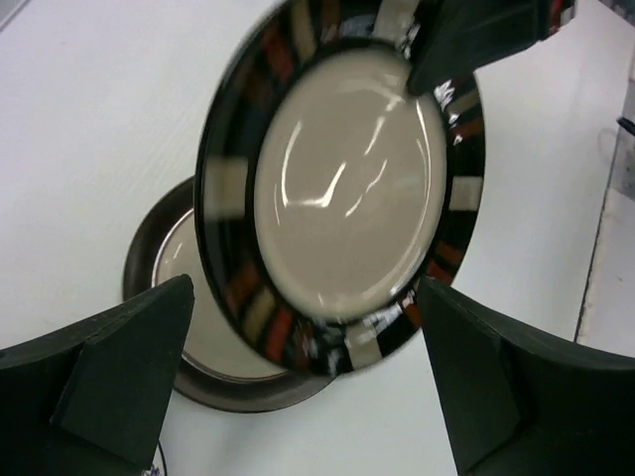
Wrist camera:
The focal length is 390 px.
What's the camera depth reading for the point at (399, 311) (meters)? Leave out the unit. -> 0.266
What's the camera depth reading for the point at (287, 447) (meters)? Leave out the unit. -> 0.353
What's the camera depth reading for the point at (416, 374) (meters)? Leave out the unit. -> 0.404
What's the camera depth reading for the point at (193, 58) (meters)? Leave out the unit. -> 0.408
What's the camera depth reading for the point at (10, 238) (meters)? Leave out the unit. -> 0.327
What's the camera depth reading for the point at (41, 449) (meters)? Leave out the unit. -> 0.071
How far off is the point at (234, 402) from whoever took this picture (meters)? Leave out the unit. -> 0.322
